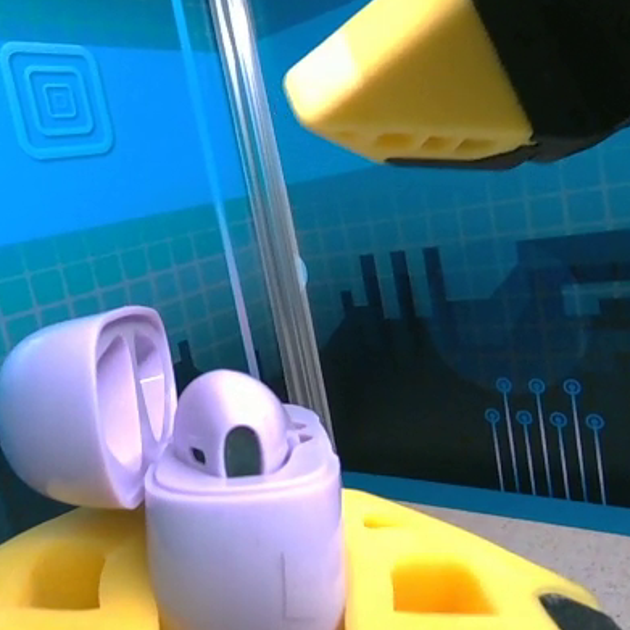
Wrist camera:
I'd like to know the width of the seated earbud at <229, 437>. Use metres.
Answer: 0.012 meters.
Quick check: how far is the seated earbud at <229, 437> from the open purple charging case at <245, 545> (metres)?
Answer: 0.010 meters.
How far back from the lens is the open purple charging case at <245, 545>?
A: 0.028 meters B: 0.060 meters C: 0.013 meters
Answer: B: 0.060 meters
